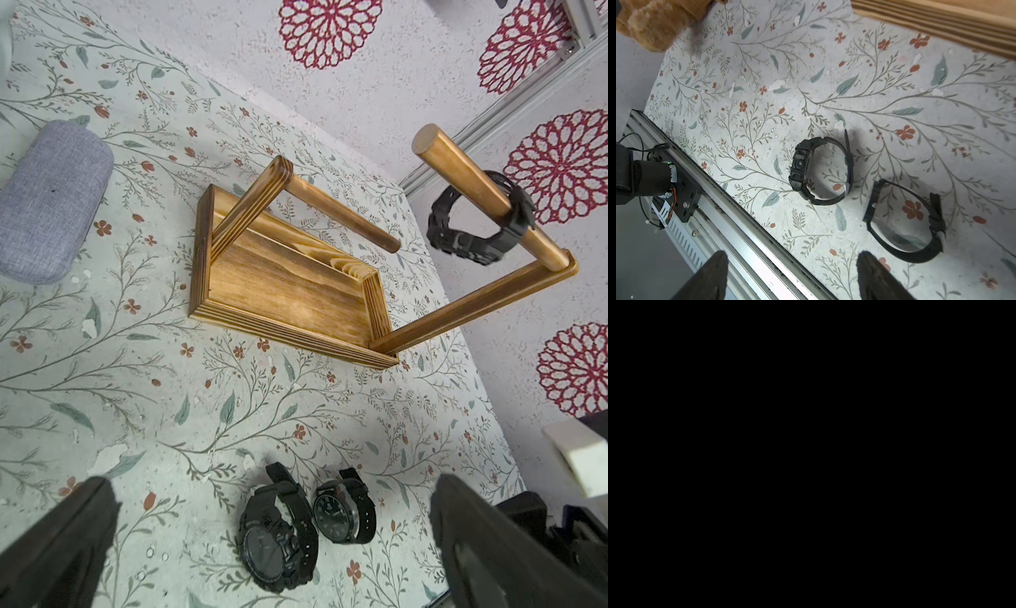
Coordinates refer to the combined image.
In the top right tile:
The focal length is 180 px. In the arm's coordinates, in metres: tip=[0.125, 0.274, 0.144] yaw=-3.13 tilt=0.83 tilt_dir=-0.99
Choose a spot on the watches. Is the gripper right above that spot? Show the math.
Watches: pixel (799, 168)
Going straight down, the gripper lands at: (851, 230)
Error right in the picture ≈ -0.037 m
Error up in the picture ≈ 0.060 m
Picture right, in the arm's axes = (cos(yaw), sin(yaw)) = (cos(-3.13), sin(-3.13)) = (-1.000, -0.012)
Picture up, in the arm's axes = (-sin(yaw), cos(yaw)) = (0.012, -1.000)
Move = error right × picture right + error up × picture up = -0.037 × (-1.000, -0.012) + 0.060 × (0.012, -1.000) = (0.038, -0.060) m
Goal = tip + move = (0.125, 0.274) + (0.038, -0.060) = (0.163, 0.214) m
Length of the move = √(0.038² + (-0.060)²) = 0.071 m
Lined up (within 0.02 m)? 0.071 ≥ 0.02, so no
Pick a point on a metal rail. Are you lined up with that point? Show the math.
Metal rail: pixel (748, 225)
Going straight down, the gripper lands at: (851, 230)
Error right in the picture ≈ -0.149 m
Error up in the picture ≈ -0.004 m
Picture right, in the arm's axes = (cos(yaw), sin(yaw)) = (cos(-3.13), sin(-3.13)) = (-1.000, -0.012)
Picture up, in the arm's axes = (-sin(yaw), cos(yaw)) = (0.012, -1.000)
Move = error right × picture right + error up × picture up = -0.149 × (-1.000, -0.012) + (-0.004) × (0.012, -1.000) = (0.149, 0.006) m
Goal = tip + move = (0.125, 0.274) + (0.149, 0.006) = (0.274, 0.280) m
Length of the move = √(0.149² + 0.006²) = 0.149 m
Lined up (within 0.02 m)? 0.149 ≥ 0.02, so no
